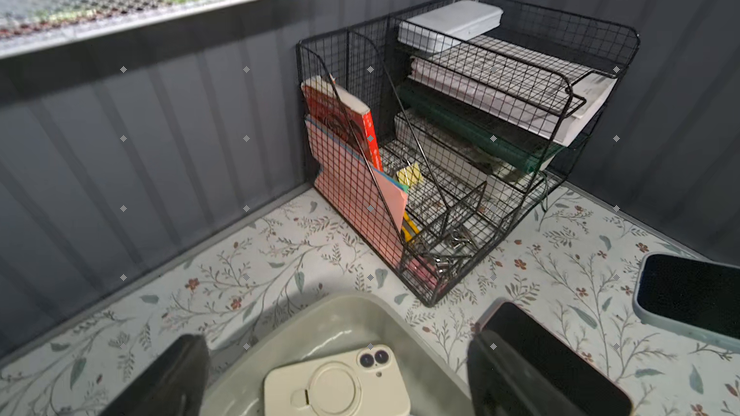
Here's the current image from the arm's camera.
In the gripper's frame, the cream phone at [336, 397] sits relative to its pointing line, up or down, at 27.1 cm down.
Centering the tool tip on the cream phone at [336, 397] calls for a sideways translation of 0.5 cm right.
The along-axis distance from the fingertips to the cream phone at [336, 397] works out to 14.0 cm.
